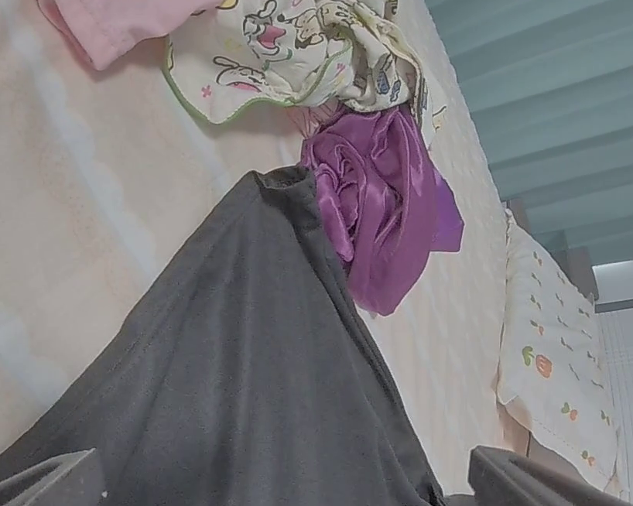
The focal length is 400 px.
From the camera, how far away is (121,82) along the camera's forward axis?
0.193 meters

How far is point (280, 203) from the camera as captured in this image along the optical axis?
268 millimetres

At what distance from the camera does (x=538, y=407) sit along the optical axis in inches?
27.31

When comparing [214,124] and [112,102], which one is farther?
[214,124]

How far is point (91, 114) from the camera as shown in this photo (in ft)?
0.578

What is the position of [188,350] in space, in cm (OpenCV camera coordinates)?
(-6.5, 5.0, 19.5)

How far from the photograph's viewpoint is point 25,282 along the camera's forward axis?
0.459 feet

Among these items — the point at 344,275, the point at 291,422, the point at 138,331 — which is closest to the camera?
the point at 138,331

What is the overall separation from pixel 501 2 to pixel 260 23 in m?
1.352

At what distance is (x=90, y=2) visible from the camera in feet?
0.521

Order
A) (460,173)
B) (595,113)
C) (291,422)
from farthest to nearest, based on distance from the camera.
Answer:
1. (595,113)
2. (460,173)
3. (291,422)

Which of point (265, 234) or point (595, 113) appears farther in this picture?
point (595, 113)

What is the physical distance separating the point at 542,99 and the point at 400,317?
1.265 m

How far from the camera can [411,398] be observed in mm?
412

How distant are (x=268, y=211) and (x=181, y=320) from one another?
0.330 ft

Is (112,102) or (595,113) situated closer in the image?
(112,102)

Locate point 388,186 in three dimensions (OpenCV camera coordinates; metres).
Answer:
(0.057, -0.053, 0.314)

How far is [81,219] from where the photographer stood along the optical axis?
16.6 cm

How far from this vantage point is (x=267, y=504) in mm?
214

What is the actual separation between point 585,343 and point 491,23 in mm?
1059

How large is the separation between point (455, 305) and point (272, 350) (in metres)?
0.422

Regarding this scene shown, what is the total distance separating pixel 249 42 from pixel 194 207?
0.106 metres

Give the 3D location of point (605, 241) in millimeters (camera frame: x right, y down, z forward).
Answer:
(1155, -49, 1416)
